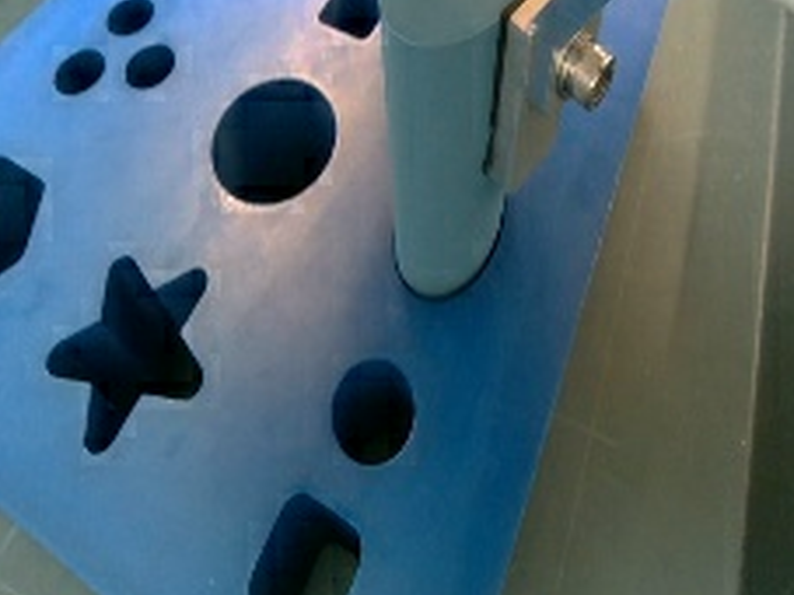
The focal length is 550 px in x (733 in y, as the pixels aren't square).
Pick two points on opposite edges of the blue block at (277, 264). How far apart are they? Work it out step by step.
Real span ≈ 17.1 cm
Edge pixels: (43, 197), (568, 347)
Span in the image = √((568 - 43)² + (347 - 197)²) = 546 px
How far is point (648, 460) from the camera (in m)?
0.191
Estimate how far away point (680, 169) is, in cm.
24.6
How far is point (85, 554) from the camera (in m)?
0.132
